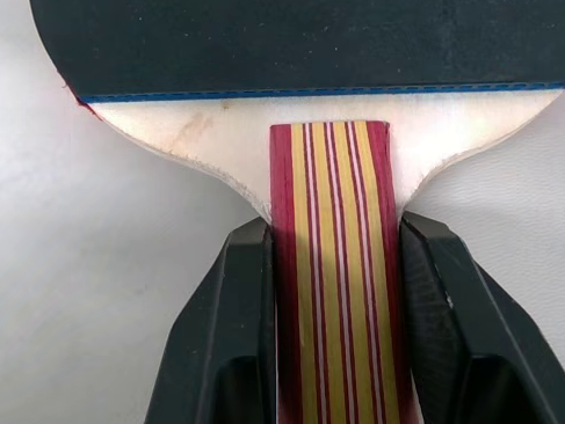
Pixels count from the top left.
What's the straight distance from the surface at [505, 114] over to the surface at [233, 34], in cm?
6.3 cm
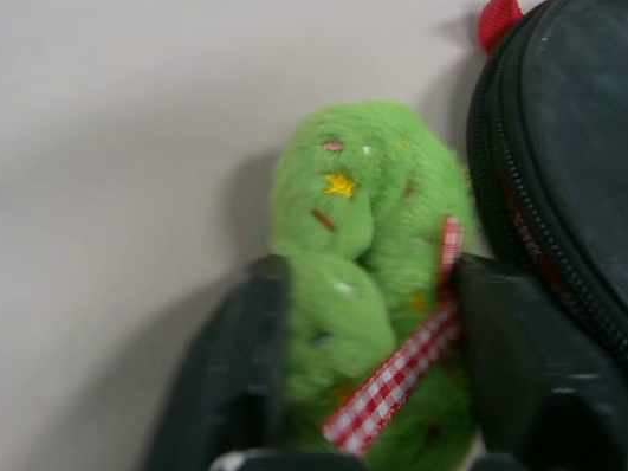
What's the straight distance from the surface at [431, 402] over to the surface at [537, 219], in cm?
4.6 cm
